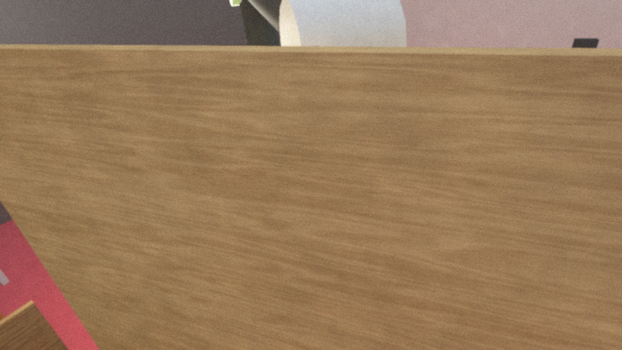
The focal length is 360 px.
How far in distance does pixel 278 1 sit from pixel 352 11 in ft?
0.623

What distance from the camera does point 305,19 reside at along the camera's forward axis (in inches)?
14.00

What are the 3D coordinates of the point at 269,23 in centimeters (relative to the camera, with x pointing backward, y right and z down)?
(-85.5, -10.1, -36.3)

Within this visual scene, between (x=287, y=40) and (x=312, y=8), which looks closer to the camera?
(x=312, y=8)

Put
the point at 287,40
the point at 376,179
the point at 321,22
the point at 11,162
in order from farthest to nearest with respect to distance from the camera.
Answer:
the point at 11,162 → the point at 287,40 → the point at 321,22 → the point at 376,179

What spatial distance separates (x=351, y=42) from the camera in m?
0.367

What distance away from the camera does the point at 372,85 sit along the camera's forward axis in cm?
28.1

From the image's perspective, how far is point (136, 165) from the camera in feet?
1.422

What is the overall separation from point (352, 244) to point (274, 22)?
35.7cm

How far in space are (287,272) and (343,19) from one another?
0.979 feet

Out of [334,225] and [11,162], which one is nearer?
[334,225]

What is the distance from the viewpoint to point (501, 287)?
0.342 meters

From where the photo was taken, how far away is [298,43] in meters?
0.362

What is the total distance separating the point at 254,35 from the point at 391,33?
0.559 meters

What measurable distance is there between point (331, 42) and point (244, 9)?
580 mm

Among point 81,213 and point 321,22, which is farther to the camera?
point 81,213

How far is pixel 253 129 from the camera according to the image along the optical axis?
1.129 feet

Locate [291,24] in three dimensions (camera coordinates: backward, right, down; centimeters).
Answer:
(-37.6, -2.1, -15.9)

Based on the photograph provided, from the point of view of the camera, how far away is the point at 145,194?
1.500 ft

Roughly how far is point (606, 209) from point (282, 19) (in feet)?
1.182

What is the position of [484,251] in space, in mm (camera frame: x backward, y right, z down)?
(-327, 160, 70)

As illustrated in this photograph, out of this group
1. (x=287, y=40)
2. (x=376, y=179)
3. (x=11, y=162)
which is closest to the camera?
(x=376, y=179)

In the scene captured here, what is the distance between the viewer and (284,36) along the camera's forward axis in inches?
16.62
